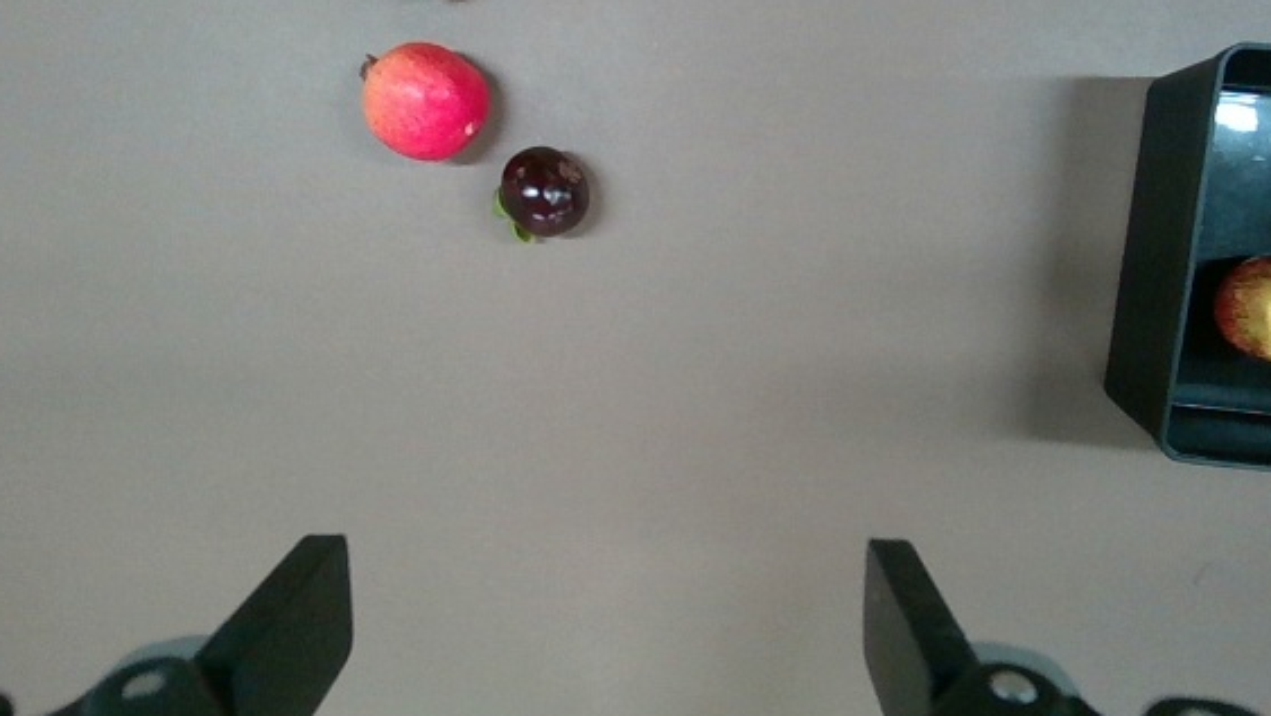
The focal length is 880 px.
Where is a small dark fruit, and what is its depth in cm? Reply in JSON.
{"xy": [542, 197], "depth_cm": 57.6}
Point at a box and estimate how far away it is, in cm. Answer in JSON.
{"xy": [1258, 136], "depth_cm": 58.1}
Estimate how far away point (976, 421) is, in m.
0.62
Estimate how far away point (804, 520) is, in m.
0.63
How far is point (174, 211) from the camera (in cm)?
64.4
